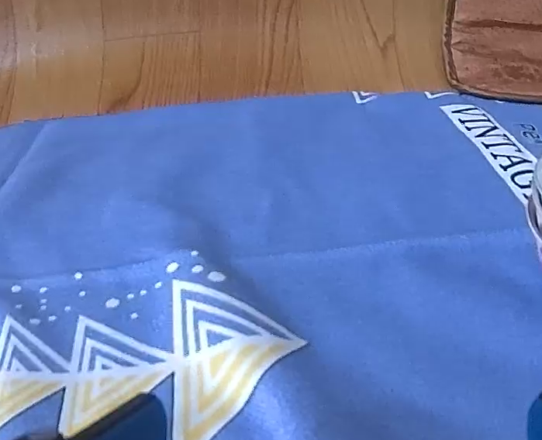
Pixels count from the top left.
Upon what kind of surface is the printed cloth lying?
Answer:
The cloth is lying on a wood-grain surface.
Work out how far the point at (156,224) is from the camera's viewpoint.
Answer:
0.310 metres.
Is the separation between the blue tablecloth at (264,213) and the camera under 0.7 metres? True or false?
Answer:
True.
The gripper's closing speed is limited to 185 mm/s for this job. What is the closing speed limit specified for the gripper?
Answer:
The specified closing speed limit is 185 mm/s.
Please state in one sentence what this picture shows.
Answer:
The picture shows a blue cloth with white and yellow triangle patterns spread over a wooden surface, with part of a brown item in the upper right corner.
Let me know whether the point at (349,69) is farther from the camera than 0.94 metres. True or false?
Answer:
False.
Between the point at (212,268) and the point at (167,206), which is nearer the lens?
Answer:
The point at (212,268).
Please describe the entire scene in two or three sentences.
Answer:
A blue cloth printed with striped triangles, white dots and some lettering covers most of the view. Behind it is a wood-grain surface, and a brown, fabric-like item is partly visible in the upper right corner. Dark shapes appear at the bottom edge, and a pale object is cut off at the right edge.
